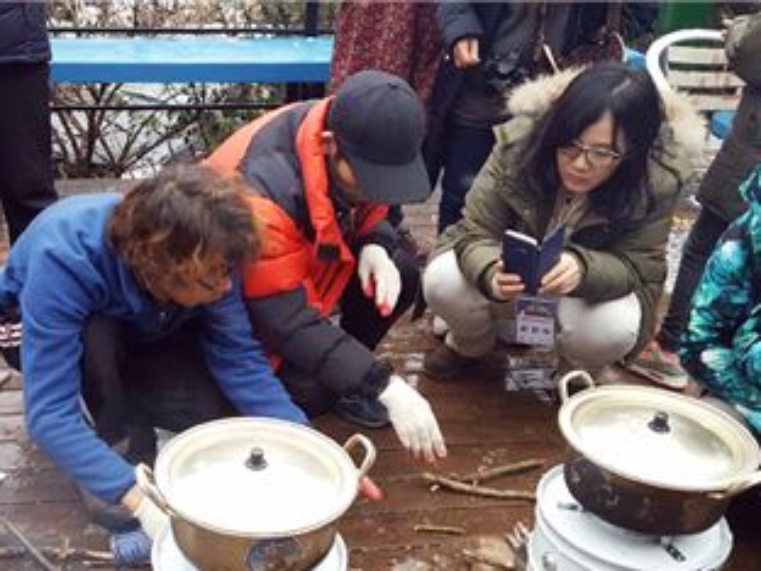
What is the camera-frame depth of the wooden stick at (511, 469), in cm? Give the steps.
Opposite edges: (469, 480), (545, 460)
True span parallel to the image plane ≈ 28.2 cm
Span in pixels = sqrt((545 - 469)^2 + (480 - 460)^2) = 79 px
Focal length ≈ 980 px
Distance = focal length * true span / span in pixels = 980 * 28.2 / 79 = 349.8 cm
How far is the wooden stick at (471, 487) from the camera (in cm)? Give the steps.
Opposite edges: (422, 478), (533, 499)
True span parallel to the image plane ≈ 39.1 cm
Span in pixels = sqrt((533 - 422)^2 + (499 - 478)^2) = 113 px
Distance = focal length * true span / span in pixels = 980 * 39.1 / 113 = 339.1 cm
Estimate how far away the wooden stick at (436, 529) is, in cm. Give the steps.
Opposite edges: (413, 527), (464, 531)
True span parallel to the image plane ≈ 16.7 cm
Span in pixels = sqrt((464 - 413)^2 + (531 - 527)^2) = 51 px
Distance = focal length * true span / span in pixels = 980 * 16.7 / 51 = 320.9 cm
